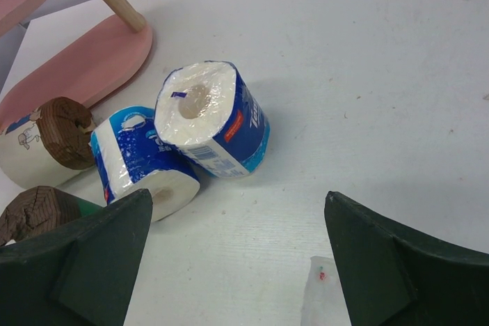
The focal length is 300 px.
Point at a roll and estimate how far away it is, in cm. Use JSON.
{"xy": [211, 120], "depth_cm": 30.2}
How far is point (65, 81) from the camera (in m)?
0.57
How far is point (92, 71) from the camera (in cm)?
55.5
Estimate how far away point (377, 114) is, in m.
0.35
